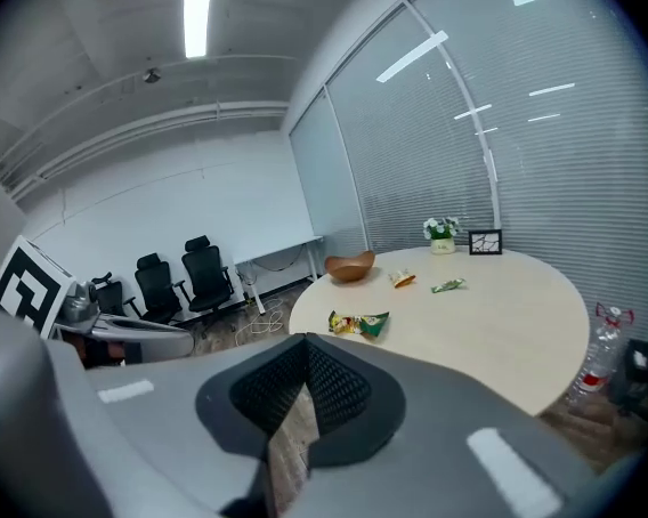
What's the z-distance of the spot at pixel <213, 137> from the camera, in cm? 192.2
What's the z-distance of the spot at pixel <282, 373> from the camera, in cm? 7.9
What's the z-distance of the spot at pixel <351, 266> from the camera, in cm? 66.2
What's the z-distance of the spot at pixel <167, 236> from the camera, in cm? 181.2
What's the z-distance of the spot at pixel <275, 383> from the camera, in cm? 7.4
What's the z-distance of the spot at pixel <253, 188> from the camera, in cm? 222.2
